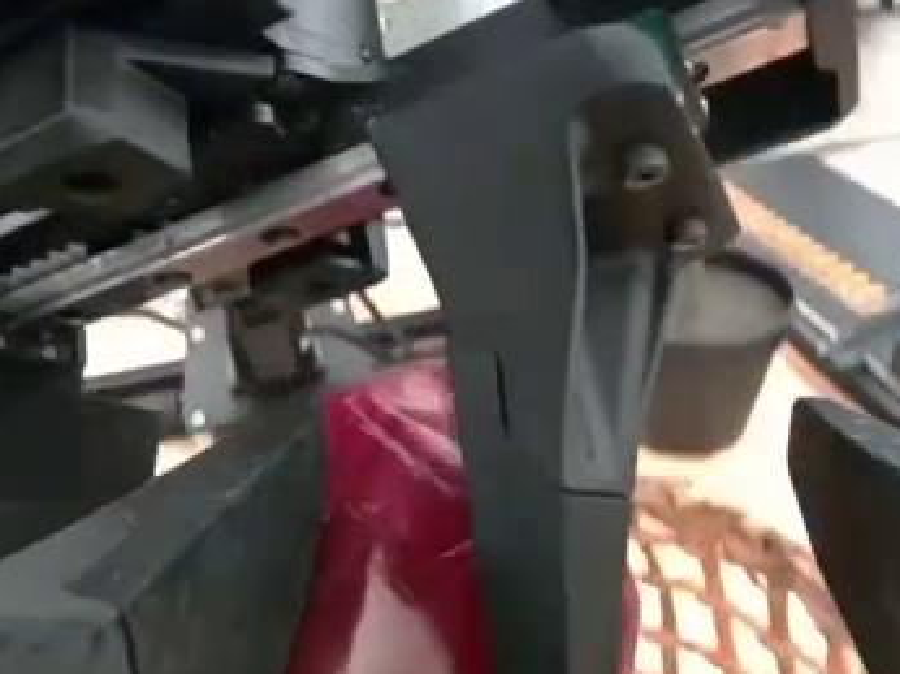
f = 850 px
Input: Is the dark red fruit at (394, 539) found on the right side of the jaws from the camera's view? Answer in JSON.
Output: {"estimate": false}
